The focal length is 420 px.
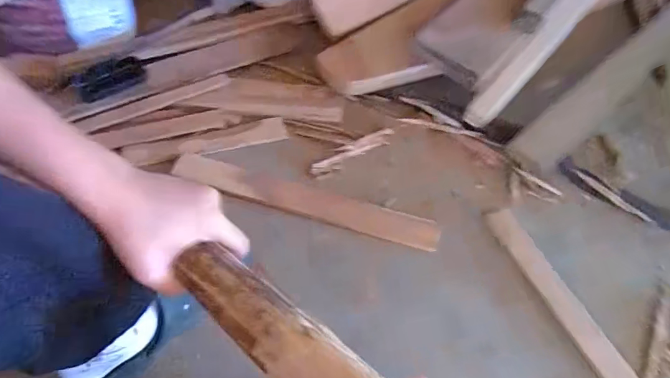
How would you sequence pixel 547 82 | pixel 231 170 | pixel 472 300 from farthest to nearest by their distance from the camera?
1. pixel 547 82
2. pixel 231 170
3. pixel 472 300

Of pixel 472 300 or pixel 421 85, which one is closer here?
pixel 472 300

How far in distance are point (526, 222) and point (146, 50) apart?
694mm

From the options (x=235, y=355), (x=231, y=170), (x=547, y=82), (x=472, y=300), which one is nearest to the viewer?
(x=235, y=355)

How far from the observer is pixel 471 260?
0.60m

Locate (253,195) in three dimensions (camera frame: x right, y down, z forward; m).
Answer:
(-0.125, 0.010, 0.639)

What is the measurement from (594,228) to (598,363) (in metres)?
0.19

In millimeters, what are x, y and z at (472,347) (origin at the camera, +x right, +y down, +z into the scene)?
(185, 212, 562)

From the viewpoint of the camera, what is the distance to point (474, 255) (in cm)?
59.9

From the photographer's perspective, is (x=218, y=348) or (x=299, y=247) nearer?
(x=218, y=348)

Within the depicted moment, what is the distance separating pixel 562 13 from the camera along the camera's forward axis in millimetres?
712

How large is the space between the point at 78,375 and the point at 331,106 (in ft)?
1.64

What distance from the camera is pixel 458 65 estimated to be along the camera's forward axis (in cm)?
66.4

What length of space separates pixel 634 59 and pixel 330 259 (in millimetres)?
622

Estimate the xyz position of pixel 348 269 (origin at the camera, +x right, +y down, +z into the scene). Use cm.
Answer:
(2.0, 11.7, 61.1)

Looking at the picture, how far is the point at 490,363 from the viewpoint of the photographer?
54.9cm

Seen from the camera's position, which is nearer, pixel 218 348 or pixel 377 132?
pixel 218 348

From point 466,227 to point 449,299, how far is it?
0.11 m

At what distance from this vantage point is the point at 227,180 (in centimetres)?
64.2

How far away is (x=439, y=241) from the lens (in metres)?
0.61

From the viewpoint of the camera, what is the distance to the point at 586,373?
514mm

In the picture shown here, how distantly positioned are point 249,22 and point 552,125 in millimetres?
566

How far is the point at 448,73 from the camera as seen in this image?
2.204 ft
